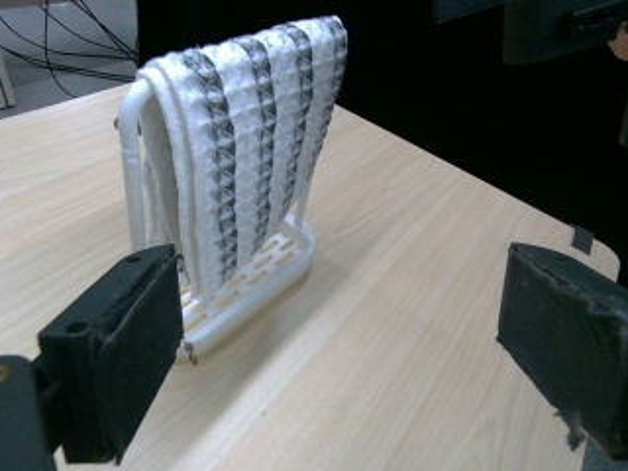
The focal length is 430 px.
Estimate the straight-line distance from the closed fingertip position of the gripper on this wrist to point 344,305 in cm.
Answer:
24.4

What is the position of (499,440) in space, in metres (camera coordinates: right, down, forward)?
(0.128, 0.141, 0.293)

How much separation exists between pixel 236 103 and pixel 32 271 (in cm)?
22.8

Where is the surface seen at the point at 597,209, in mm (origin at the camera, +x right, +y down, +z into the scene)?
(620, -58, 932)

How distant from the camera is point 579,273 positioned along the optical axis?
0.257 ft

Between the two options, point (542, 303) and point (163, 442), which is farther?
point (163, 442)

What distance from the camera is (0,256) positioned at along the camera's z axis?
1.039ft

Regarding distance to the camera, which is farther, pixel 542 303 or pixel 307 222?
pixel 307 222

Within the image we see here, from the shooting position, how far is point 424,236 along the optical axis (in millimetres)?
436

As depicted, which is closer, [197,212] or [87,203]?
[197,212]

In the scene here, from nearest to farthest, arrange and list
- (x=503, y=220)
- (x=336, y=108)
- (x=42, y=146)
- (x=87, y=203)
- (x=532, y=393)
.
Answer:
(x=532, y=393)
(x=87, y=203)
(x=42, y=146)
(x=503, y=220)
(x=336, y=108)

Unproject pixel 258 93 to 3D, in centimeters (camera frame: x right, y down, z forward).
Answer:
(-2.7, -6.9, 20.5)

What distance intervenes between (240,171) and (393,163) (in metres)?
0.35

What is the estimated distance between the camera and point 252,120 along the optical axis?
0.21 meters

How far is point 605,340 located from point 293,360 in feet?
0.84

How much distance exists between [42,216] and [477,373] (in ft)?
1.23

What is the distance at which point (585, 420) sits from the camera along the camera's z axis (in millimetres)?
71

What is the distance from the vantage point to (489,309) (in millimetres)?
380

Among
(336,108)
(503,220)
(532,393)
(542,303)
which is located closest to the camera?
(542,303)

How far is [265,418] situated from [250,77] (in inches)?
8.03

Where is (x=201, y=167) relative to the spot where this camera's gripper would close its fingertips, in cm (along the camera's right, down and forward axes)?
(-5.7, -3.7, 7.2)

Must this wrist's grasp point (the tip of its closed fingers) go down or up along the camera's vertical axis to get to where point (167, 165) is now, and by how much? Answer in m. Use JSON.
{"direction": "up", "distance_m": 0.040}

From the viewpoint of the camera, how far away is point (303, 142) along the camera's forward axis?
0.27 m

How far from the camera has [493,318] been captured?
0.37 metres

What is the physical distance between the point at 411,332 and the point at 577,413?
279 mm

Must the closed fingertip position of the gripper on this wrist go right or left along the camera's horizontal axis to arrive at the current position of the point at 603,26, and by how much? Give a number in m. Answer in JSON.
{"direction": "right", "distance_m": 0.096}

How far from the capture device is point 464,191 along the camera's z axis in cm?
51.2
